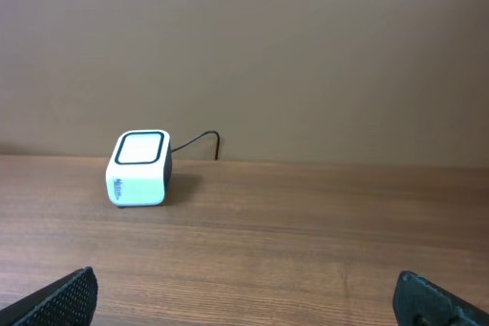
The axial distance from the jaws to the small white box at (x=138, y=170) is 35.6 centimeters.
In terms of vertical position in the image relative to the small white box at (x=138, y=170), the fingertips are further down.
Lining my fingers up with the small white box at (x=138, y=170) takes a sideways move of 16.5 centimeters left.
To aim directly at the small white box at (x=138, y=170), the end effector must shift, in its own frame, down.
